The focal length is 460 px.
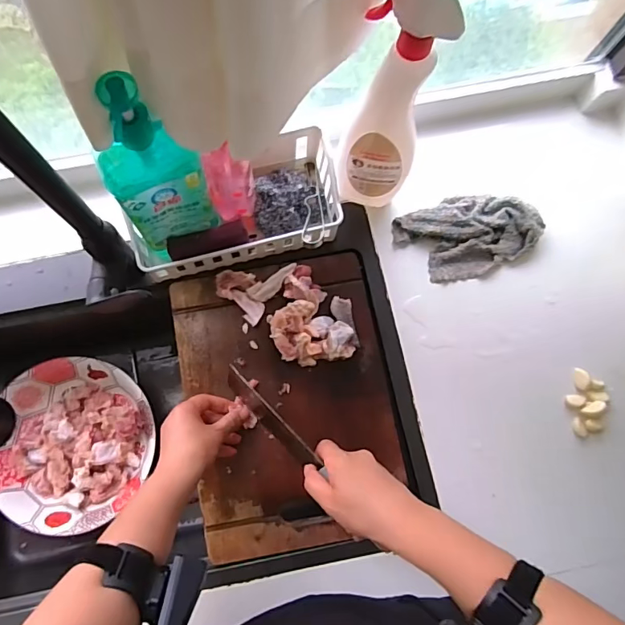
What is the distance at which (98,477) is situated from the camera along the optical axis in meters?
0.693

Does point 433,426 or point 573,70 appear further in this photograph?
point 573,70

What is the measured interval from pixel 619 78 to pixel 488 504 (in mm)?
616

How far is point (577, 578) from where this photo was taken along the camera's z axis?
0.574m

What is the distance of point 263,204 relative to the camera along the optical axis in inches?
23.33

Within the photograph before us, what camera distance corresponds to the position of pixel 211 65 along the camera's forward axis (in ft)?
1.080

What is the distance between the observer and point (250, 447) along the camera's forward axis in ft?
1.880

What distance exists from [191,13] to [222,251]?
321mm

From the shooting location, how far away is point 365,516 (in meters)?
0.423

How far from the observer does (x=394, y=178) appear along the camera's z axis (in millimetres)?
592

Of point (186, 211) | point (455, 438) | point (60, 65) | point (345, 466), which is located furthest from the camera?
point (455, 438)

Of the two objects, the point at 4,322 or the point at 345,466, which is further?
the point at 4,322

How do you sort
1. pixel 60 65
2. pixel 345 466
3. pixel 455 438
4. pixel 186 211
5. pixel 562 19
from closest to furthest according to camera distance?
pixel 60 65, pixel 345 466, pixel 186 211, pixel 455 438, pixel 562 19

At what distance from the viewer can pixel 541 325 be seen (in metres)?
0.635

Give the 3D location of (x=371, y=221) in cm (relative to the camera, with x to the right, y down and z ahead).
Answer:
(8.1, -12.6, 66.6)

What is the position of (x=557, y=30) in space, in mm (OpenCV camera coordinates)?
(348, -401, 718)

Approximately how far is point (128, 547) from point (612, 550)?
0.587m

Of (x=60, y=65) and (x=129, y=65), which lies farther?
(x=129, y=65)

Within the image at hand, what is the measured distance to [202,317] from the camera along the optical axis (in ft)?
2.018

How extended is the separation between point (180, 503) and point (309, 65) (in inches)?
16.53

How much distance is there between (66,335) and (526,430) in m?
0.764

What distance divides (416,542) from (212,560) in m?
0.269

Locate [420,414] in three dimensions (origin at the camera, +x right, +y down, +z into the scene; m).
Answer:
(0.139, 0.135, 0.602)
